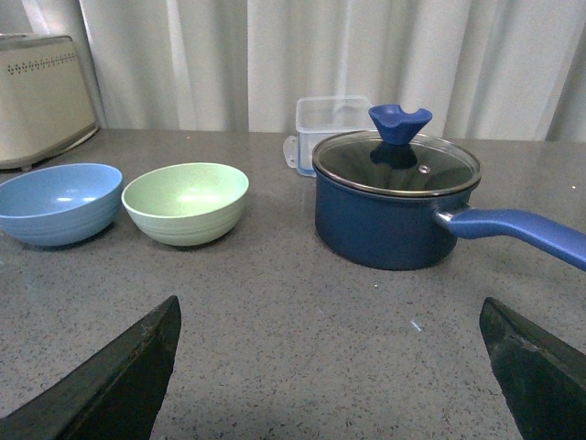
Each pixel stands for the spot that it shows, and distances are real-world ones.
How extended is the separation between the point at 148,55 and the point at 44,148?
0.884 ft

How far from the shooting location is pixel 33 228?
13.83 inches

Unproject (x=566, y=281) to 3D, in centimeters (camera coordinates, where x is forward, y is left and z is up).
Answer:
(34.6, -26.1, -5.5)

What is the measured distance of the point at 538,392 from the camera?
0.08 meters

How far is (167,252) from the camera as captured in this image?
1.274 feet

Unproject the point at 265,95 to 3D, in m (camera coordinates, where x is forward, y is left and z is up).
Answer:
(0.718, 0.056, 0.254)

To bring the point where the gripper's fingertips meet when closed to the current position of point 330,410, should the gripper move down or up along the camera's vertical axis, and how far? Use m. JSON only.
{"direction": "down", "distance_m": 0.098}

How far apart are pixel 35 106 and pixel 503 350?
2.337ft

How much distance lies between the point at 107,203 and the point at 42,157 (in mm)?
312

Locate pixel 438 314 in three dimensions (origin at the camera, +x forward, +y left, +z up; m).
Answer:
(0.309, -0.123, -0.077)

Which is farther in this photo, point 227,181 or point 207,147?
point 207,147

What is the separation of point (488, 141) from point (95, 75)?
0.79 m

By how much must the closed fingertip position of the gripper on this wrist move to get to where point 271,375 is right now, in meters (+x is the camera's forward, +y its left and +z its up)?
(0.158, 0.023, -0.085)

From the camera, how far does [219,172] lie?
446mm

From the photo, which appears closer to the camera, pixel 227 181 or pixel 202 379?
pixel 202 379

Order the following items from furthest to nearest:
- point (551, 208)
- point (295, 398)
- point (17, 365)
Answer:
point (551, 208), point (17, 365), point (295, 398)

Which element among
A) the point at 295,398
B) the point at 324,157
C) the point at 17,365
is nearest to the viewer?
the point at 295,398

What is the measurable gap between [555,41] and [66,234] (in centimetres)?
80.0

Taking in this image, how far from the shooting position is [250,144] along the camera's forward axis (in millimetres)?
687

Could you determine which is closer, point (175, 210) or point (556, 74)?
point (175, 210)

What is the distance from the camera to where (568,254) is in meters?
0.23

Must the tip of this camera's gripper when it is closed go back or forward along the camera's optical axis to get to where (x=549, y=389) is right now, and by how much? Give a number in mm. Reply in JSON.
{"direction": "back", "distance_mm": 24}

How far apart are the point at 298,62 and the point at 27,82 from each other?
454 millimetres

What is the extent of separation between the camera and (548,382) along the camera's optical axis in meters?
0.08

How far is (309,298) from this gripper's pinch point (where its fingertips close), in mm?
231

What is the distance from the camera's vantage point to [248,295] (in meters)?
0.33

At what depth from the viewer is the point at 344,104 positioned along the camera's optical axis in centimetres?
71.4
